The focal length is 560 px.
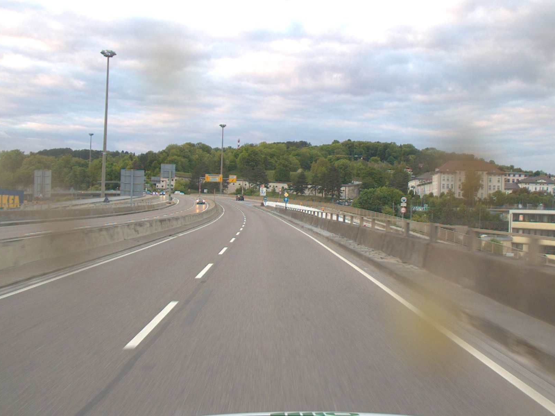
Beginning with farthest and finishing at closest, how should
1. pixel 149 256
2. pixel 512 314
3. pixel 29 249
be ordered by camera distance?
1. pixel 149 256
2. pixel 29 249
3. pixel 512 314

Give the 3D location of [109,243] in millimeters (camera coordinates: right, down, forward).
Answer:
(-5792, 1183, 19410)

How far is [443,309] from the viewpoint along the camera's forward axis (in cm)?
849

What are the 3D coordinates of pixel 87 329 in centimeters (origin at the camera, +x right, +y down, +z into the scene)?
(-234, 142, 694)

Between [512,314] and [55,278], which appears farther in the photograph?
[55,278]

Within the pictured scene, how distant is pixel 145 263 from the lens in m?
14.8

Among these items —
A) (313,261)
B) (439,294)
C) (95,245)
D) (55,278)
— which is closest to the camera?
(439,294)

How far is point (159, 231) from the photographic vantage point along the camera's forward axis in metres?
28.4

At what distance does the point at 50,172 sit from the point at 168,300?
74.7 m

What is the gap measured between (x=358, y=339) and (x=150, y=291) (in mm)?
4657

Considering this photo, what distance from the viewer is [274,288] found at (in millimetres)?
10410

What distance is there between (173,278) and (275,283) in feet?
7.39

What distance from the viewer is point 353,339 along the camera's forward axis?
658 cm

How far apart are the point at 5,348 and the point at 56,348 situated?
1.72ft

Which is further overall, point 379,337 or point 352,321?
point 352,321

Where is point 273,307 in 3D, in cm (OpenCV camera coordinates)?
(-6, 146, 866)

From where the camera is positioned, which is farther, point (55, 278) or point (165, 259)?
point (165, 259)

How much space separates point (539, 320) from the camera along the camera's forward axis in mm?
6766

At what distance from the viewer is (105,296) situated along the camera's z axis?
373 inches

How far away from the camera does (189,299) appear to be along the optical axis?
9.16 metres

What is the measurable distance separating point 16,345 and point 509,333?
5.48 m

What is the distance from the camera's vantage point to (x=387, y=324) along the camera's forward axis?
7389 mm

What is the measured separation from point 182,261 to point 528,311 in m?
9.94
